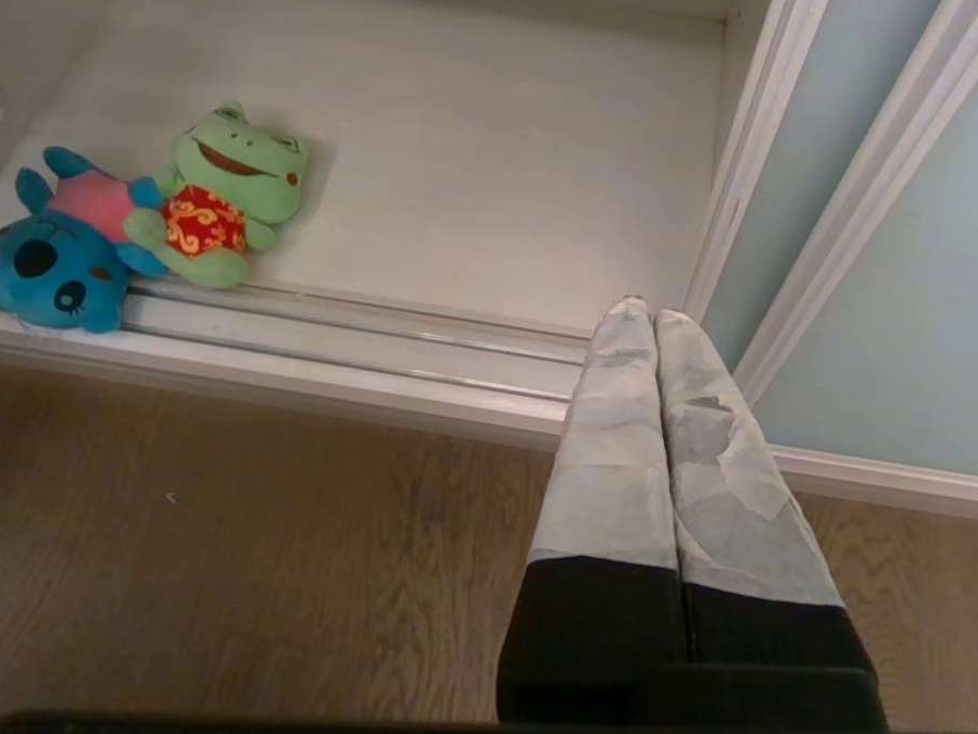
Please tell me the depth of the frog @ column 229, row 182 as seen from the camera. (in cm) about 71.0 cm
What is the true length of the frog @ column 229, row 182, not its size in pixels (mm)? about 172 mm
